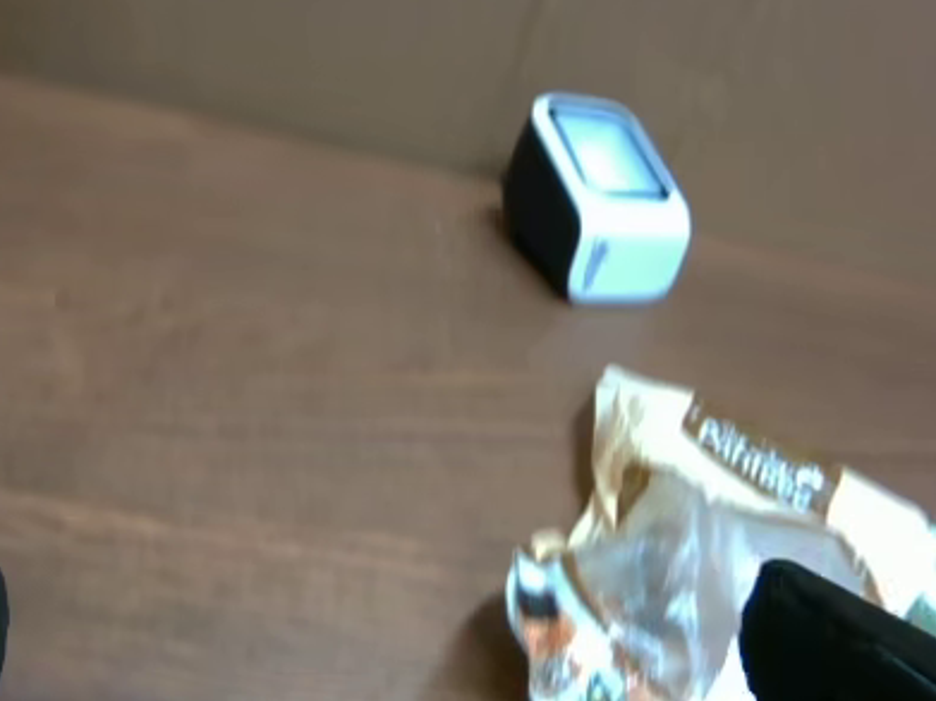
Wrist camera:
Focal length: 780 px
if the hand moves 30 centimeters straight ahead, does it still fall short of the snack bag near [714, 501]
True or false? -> False.
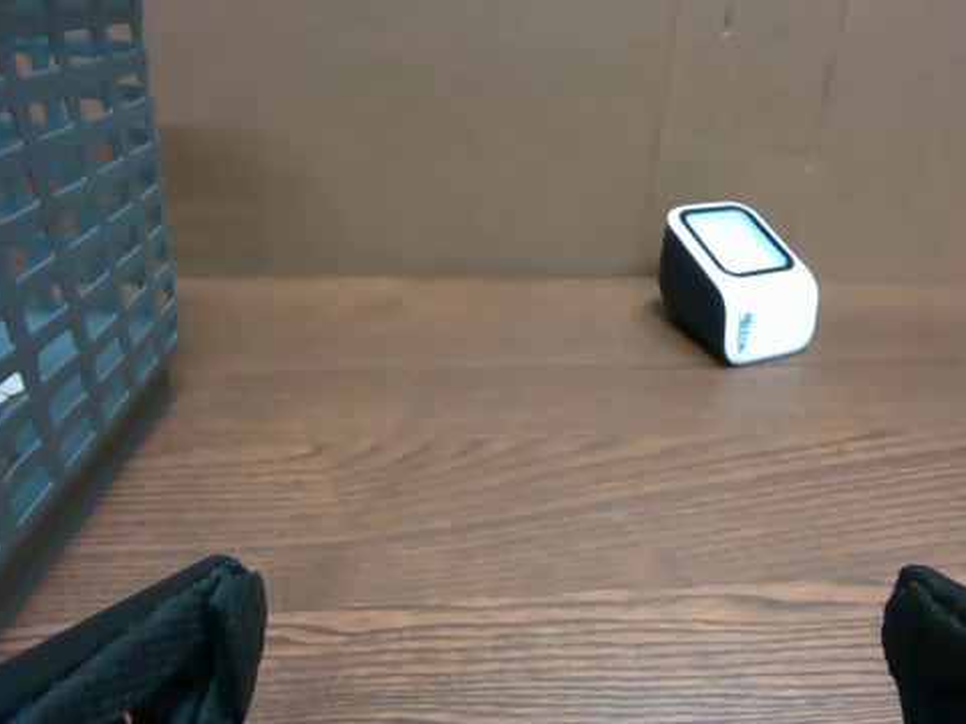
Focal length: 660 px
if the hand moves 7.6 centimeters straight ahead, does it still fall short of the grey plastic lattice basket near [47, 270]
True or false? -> True.
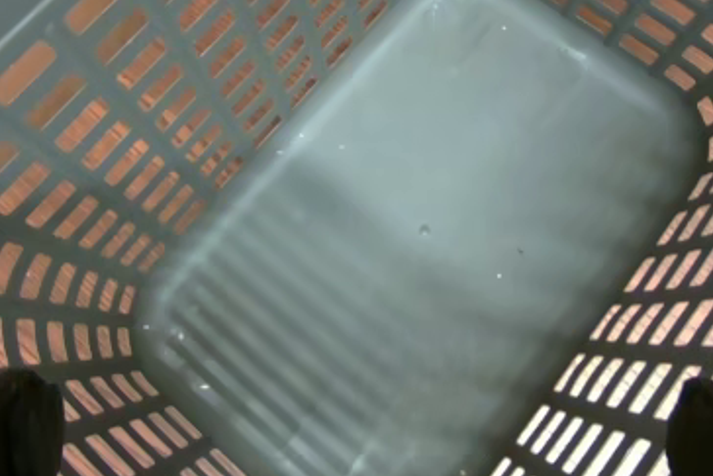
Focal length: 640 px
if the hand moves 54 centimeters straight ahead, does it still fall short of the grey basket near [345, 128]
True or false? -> False.
